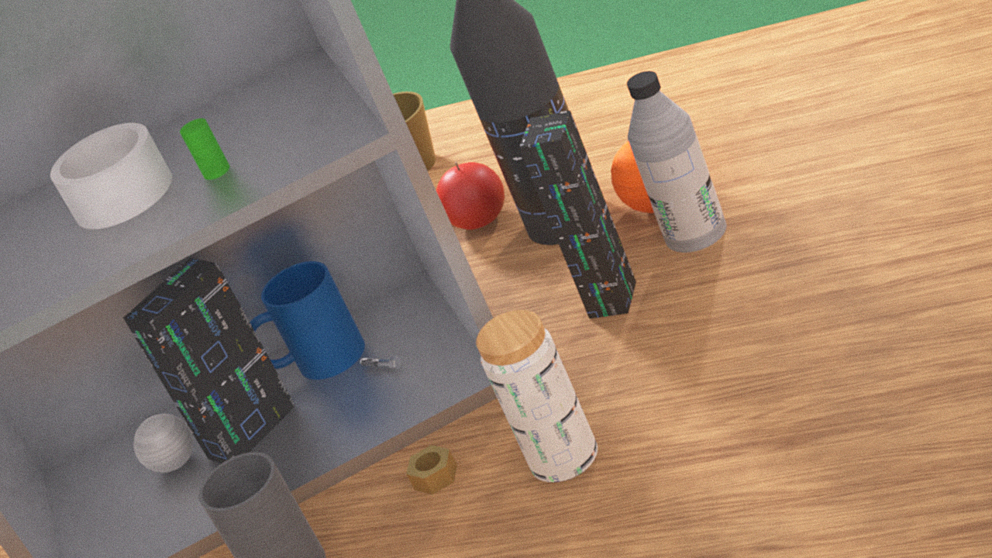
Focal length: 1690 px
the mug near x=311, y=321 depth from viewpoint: 1.64 m.
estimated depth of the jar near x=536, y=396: 1.40 m.
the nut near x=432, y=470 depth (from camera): 1.50 m.
